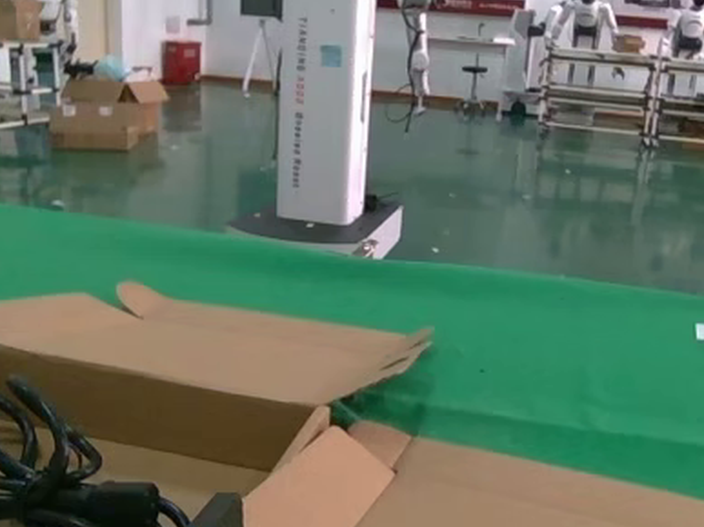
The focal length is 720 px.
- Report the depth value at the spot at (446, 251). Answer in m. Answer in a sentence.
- It's about 3.25 metres away.
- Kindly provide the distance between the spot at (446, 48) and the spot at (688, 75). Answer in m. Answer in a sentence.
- The distance is about 2.19 metres.
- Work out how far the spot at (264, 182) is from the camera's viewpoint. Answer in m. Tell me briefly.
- Approximately 4.35 metres.
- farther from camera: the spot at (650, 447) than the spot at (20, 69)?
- Nope.
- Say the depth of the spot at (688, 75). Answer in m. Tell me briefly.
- About 5.52 metres from the camera.
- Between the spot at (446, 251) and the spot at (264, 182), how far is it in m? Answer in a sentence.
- My estimate is 1.52 metres.
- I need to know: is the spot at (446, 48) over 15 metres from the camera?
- Nope.
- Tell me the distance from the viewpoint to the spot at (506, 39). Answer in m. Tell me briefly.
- 6.32 metres, roughly.
